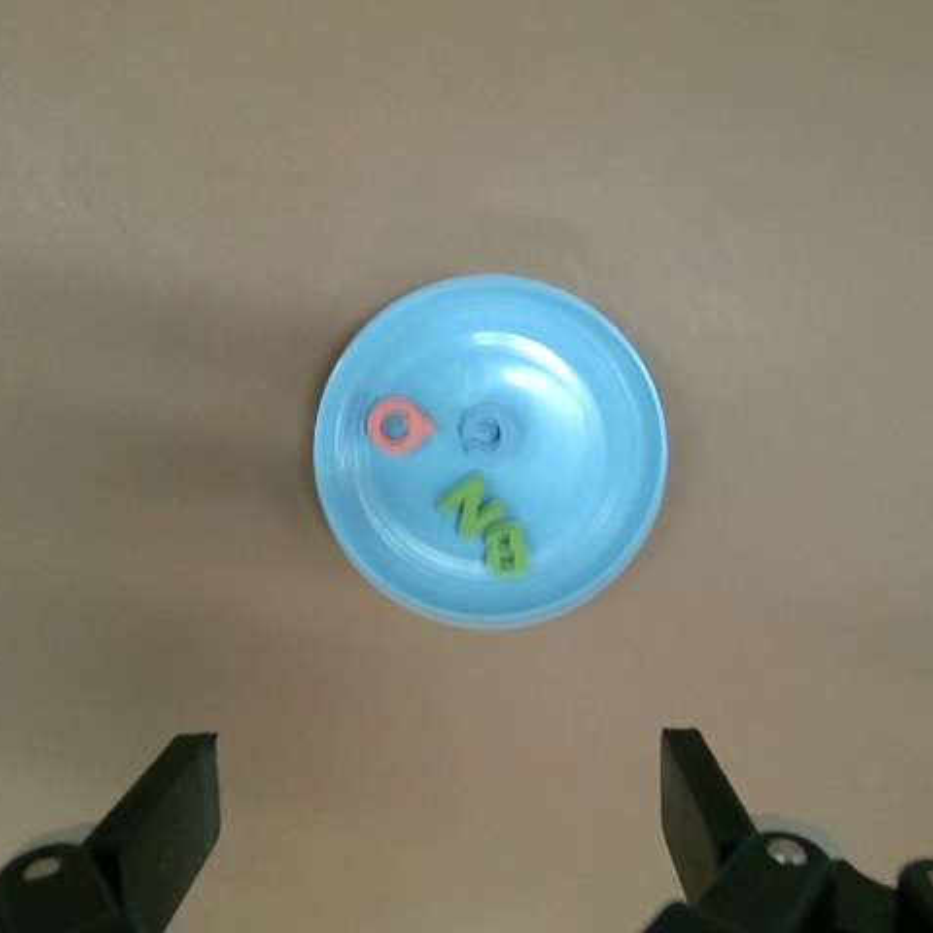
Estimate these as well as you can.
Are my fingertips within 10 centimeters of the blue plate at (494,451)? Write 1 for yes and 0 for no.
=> 0
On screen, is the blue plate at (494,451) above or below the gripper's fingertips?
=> above
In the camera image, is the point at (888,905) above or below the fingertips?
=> below
